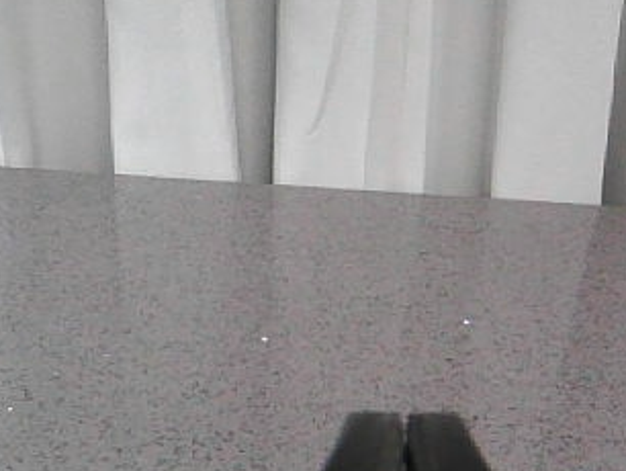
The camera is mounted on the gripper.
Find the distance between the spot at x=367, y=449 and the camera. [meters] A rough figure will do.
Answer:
Looks like 0.10 meters.
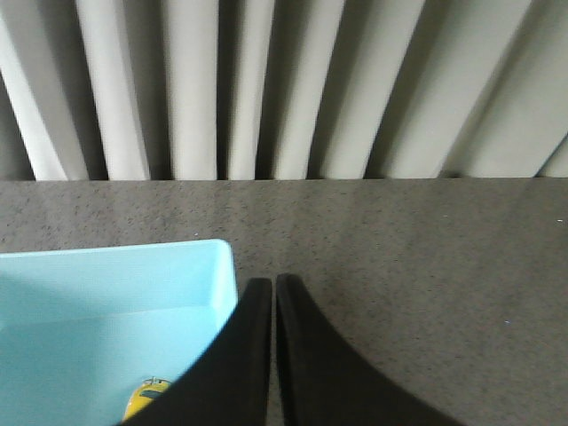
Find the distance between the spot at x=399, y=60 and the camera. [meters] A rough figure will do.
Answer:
Looks like 0.52 meters.
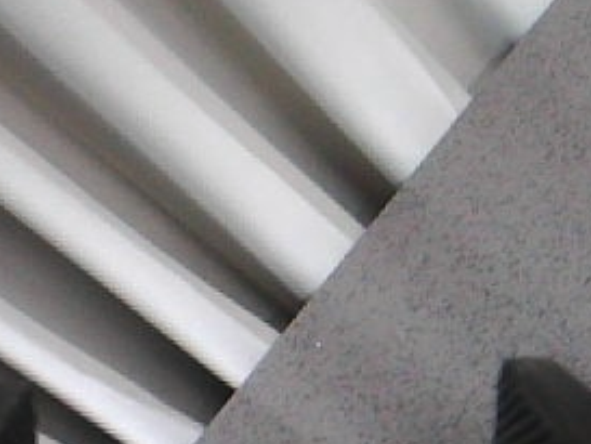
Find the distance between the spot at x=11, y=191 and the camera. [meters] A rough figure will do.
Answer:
Looks like 0.61 meters.
